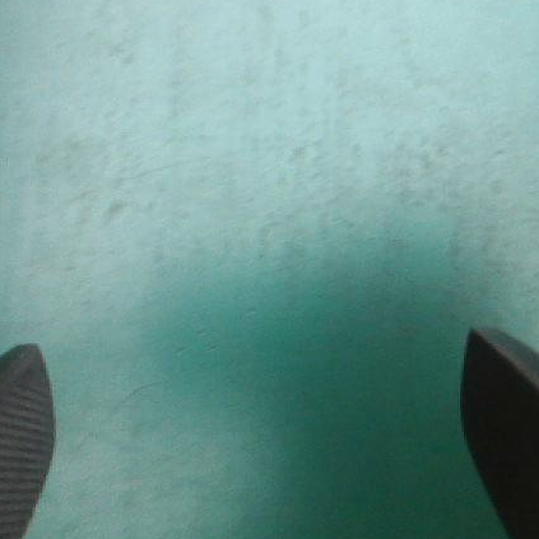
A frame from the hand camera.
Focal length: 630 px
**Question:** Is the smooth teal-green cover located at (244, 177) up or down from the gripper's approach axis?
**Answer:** down

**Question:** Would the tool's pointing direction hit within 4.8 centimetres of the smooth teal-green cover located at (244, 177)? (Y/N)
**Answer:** Y

